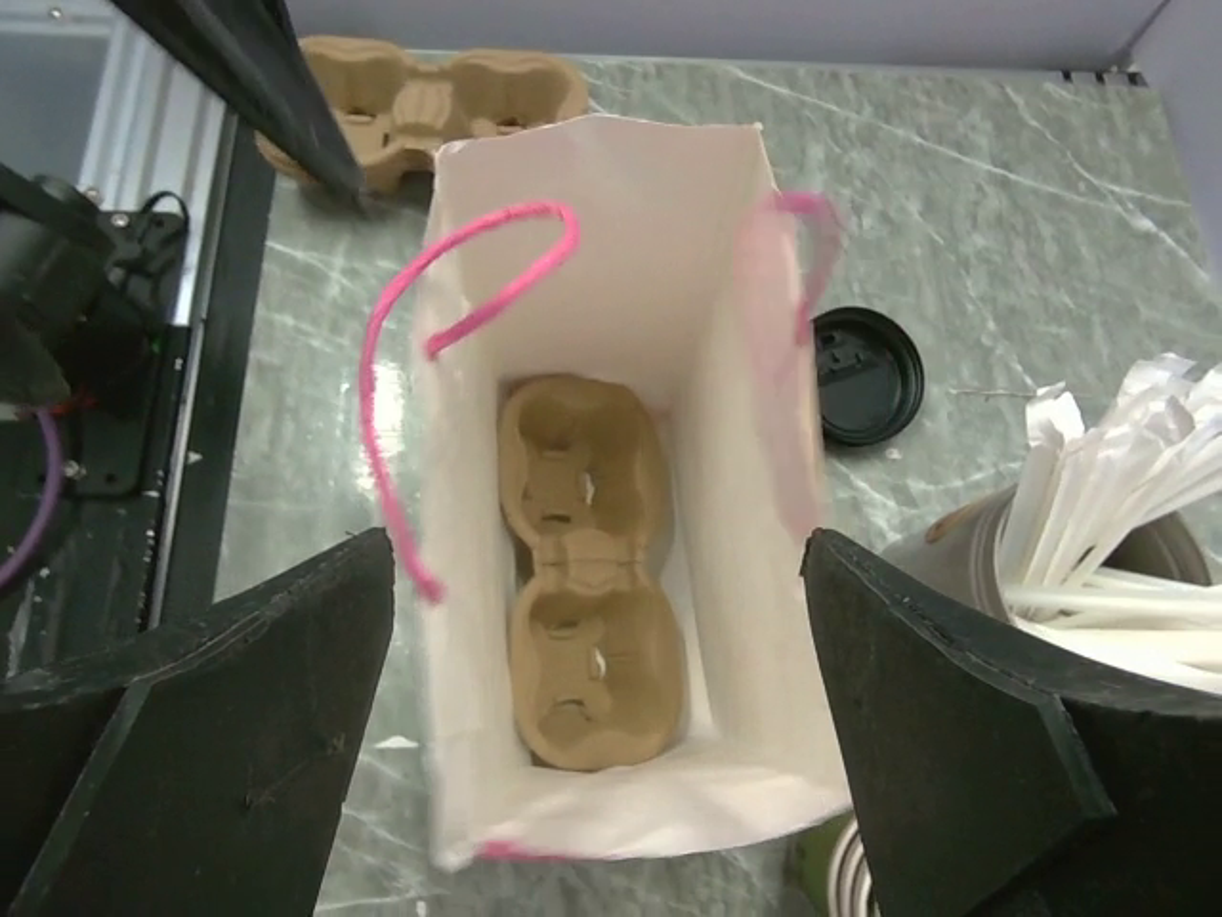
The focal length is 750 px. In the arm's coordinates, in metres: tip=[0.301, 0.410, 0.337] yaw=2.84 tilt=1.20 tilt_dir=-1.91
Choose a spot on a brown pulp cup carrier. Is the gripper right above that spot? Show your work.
Brown pulp cup carrier: pixel (596, 644)
Going straight down, the gripper lands at: (573, 653)
Offset right in the picture: about 0.013 m
Offset up in the picture: about 0.005 m
Picture right, in the arm's axes = (cos(yaw), sin(yaw)) = (cos(2.84), sin(2.84)) = (-0.955, 0.297)
Picture up, in the arm's axes = (-sin(yaw), cos(yaw)) = (-0.297, -0.955)
Move = offset right * picture right + offset up * picture up = 0.013 * (-0.955, 0.297) + 0.005 * (-0.297, -0.955) = (-0.014, -0.001) m
New position = tip + move = (0.301, 0.410) + (-0.014, -0.001) = (0.287, 0.409) m
Distance to move = sqrt((-0.014)^2 + (-0.001)^2) = 0.014 m
Lined up (within 0.02 m)? 0.014 < 0.02, so yes
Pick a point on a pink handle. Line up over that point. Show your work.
Pink handle: pixel (527, 211)
Going straight down, the gripper lands at: (573, 653)
Offset right in the picture: about -0.023 m
Offset up in the picture: about 0.127 m
Picture right, in the arm's axes = (cos(yaw), sin(yaw)) = (cos(2.84), sin(2.84)) = (-0.955, 0.297)
Picture up, in the arm's axes = (-sin(yaw), cos(yaw)) = (-0.297, -0.955)
Move = offset right * picture right + offset up * picture up = -0.023 * (-0.955, 0.297) + 0.127 * (-0.297, -0.955) = (-0.016, -0.128) m
New position = tip + move = (0.301, 0.410) + (-0.016, -0.128) = (0.285, 0.282) m
Distance to move = sqrt((-0.016)^2 + (-0.128)^2) = 0.129 m
Lined up before moving (within 0.02 m)? 0.129 >= 0.02, so no
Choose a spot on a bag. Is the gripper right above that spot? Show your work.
Bag: pixel (676, 304)
Going straight down, the gripper lands at: (573, 653)
Offset right in the picture: about 0.042 m
Offset up in the picture: about 0.148 m
Picture right, in the arm's axes = (cos(yaw), sin(yaw)) = (cos(2.84), sin(2.84)) = (-0.955, 0.297)
Picture up, in the arm's axes = (-sin(yaw), cos(yaw)) = (-0.297, -0.955)
Move = offset right * picture right + offset up * picture up = 0.042 * (-0.955, 0.297) + 0.148 * (-0.297, -0.955) = (-0.084, -0.129) m
New position = tip + move = (0.301, 0.410) + (-0.084, -0.129) = (0.217, 0.281) m
Distance to move = sqrt((-0.084)^2 + (-0.129)^2) = 0.154 m
Lined up (within 0.02 m)? 0.154 >= 0.02, so no
